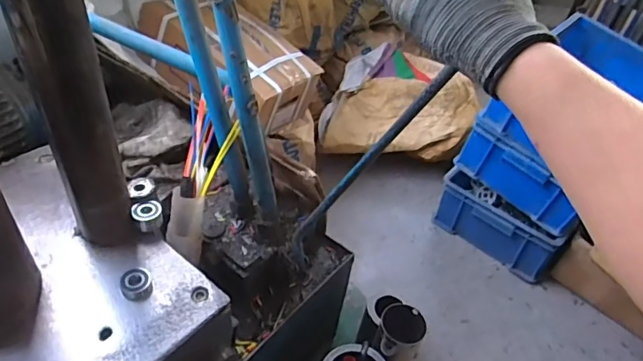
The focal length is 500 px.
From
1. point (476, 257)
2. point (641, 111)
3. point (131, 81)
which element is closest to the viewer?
point (641, 111)

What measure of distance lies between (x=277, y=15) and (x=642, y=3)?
106.3 cm

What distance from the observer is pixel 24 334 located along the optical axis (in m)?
0.52

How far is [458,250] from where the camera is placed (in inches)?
49.18

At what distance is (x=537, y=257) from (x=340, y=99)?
651mm

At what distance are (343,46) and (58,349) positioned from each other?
1.19 metres

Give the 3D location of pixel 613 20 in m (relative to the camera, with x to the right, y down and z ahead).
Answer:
(0.897, -0.491, 1.547)

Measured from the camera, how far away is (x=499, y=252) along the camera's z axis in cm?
122.9

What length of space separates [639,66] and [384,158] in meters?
0.66

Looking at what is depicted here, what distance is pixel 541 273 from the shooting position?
118.5 cm

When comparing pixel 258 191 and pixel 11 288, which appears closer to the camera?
pixel 11 288

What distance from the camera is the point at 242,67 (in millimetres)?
572

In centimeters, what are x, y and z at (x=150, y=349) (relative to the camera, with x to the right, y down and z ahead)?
(-17.8, 17.6, 52.3)

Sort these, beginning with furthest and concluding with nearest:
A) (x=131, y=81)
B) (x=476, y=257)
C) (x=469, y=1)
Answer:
1. (x=476, y=257)
2. (x=131, y=81)
3. (x=469, y=1)

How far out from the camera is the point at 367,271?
1214mm

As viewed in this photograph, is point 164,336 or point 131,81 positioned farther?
point 131,81

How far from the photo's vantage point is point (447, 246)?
49.49 inches

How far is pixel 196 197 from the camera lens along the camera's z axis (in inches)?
26.81

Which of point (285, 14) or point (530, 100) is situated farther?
point (285, 14)

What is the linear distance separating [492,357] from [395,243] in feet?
1.14

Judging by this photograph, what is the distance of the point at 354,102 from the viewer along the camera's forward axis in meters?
1.43

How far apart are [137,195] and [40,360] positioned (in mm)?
214

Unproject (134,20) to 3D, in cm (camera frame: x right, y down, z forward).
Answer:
(-42.9, -36.6, 115.4)
